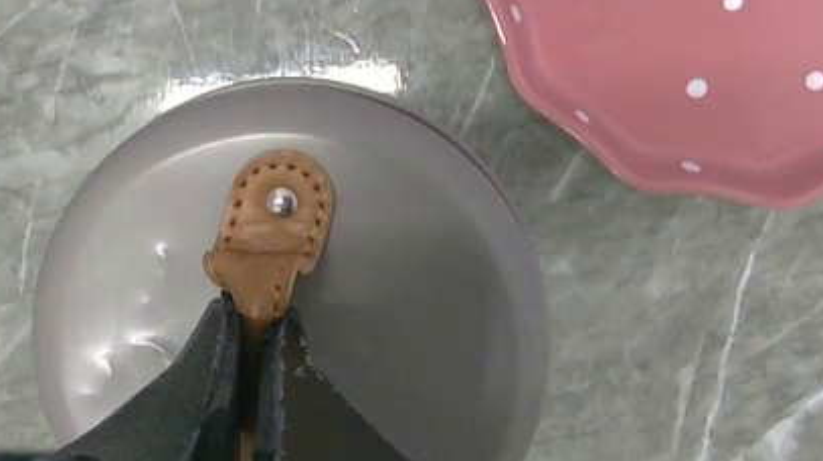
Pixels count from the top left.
The longest side of the tan leather strap @ (263, 247) is approximately 3.2 cm.
For the tan leather strap @ (263, 247), the width is 1.9 cm.
By my estimate, the tan leather strap @ (263, 247) is 14.4 cm from the camera.
